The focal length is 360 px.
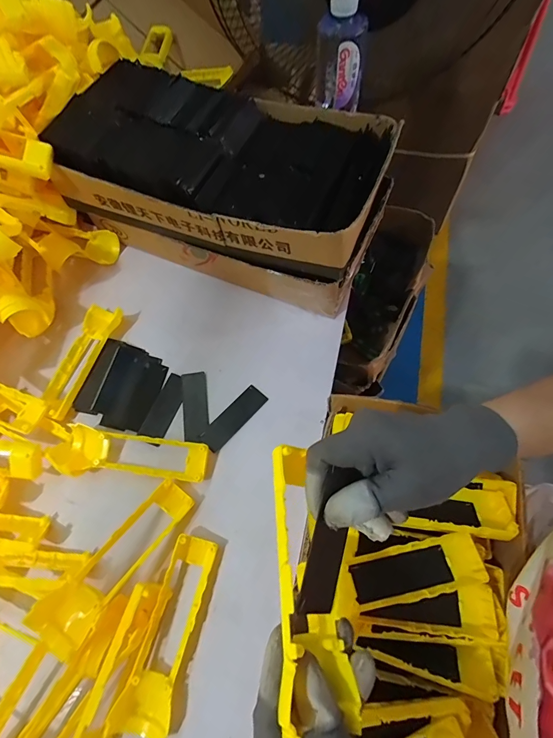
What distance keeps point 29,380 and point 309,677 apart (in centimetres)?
47.8

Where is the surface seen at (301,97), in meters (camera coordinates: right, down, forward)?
(0.044, -0.476, 0.627)

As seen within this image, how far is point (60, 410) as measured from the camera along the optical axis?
0.44 meters

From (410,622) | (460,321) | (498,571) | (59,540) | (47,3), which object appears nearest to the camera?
(410,622)

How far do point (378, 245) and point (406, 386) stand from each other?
0.55 metres

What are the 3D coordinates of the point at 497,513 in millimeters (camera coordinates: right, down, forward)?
(213, 139, 345)

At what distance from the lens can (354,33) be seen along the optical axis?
436 millimetres

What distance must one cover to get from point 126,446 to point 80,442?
2.08 inches

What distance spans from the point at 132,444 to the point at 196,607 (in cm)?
18.9

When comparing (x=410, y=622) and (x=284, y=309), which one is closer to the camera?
(x=410, y=622)

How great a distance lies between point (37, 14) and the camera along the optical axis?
44.4 centimetres

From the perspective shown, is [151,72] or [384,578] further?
[151,72]

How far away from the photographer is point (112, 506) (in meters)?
0.42

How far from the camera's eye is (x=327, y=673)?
0.22 metres

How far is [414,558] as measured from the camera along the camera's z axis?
33.0cm

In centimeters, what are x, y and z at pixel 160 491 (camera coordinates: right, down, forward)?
(-12.7, 13.4, 39.2)

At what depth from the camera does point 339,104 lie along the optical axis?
1.640 ft

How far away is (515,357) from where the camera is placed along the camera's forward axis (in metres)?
1.31

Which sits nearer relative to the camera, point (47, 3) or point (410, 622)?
point (410, 622)

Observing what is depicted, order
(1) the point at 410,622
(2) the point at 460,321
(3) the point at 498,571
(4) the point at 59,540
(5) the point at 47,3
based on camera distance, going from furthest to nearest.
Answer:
(2) the point at 460,321
(5) the point at 47,3
(4) the point at 59,540
(3) the point at 498,571
(1) the point at 410,622

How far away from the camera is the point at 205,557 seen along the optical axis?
0.38 meters

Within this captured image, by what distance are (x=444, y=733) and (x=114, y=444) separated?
0.41m

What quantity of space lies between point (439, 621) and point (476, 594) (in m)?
0.04
